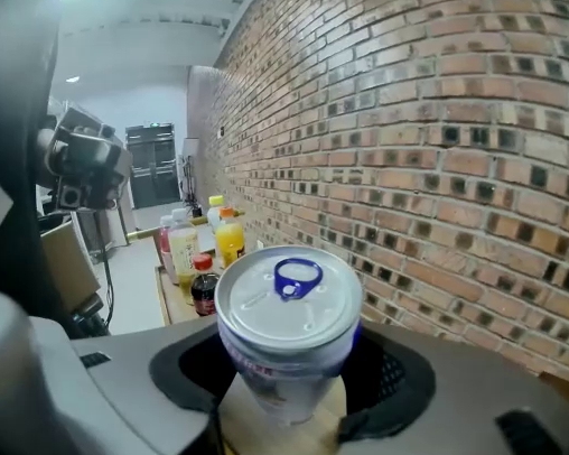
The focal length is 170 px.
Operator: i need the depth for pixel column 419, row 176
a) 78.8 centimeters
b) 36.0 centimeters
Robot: b)
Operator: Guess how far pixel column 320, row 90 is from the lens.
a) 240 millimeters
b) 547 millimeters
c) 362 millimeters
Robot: b)
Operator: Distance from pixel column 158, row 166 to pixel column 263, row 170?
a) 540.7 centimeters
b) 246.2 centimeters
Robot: a)
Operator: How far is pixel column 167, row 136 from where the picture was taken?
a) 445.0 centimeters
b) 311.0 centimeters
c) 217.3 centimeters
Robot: a)
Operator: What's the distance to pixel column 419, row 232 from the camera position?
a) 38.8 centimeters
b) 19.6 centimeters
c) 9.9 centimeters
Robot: a)
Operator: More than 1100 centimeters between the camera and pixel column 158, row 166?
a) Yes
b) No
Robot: b)
